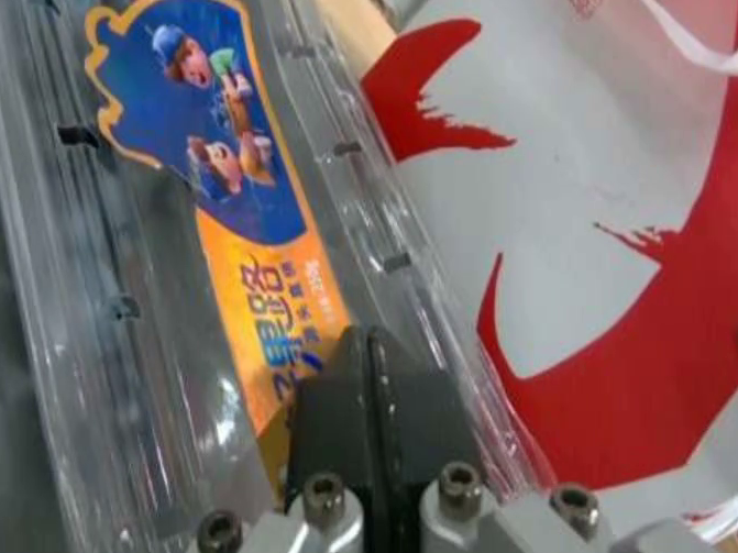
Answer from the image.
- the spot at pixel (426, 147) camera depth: 347 mm
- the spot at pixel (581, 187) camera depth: 278 mm
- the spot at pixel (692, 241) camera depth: 248 mm
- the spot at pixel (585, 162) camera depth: 279 mm
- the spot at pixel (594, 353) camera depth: 266 mm
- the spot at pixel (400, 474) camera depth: 101 mm
